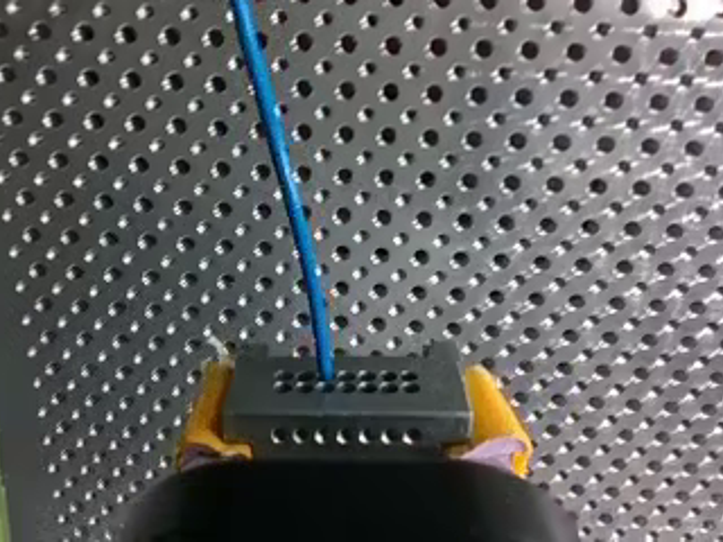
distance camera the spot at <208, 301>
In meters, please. 0.361
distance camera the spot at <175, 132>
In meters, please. 0.328
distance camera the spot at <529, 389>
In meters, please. 0.374
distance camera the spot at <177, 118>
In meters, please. 0.326
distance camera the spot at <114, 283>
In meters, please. 0.357
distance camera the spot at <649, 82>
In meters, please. 0.311
